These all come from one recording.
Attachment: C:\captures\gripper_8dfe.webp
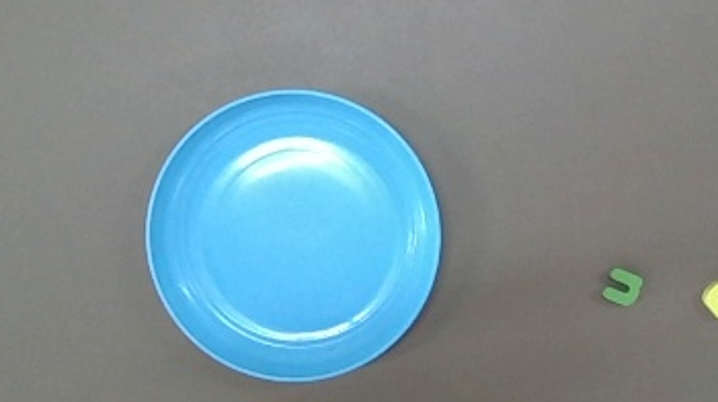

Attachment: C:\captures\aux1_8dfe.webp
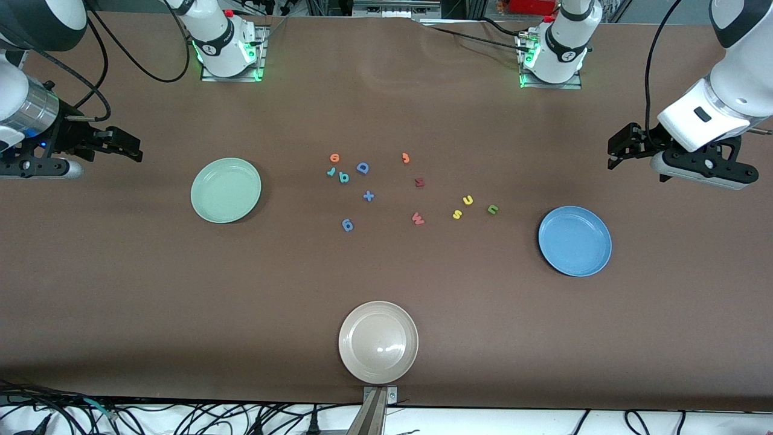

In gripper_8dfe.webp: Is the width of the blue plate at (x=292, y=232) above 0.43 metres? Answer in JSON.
{"estimate": false}
